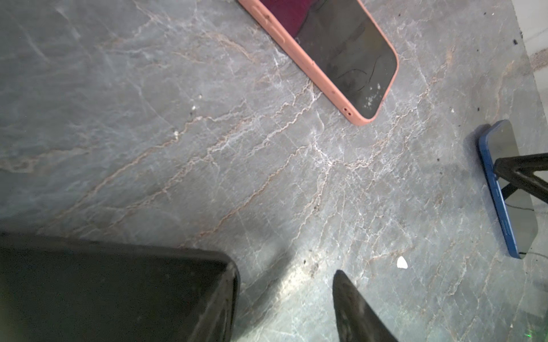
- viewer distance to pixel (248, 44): 5 inches
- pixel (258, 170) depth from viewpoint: 4 inches
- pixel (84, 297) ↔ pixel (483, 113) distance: 15 inches
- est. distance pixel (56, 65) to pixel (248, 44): 3 inches
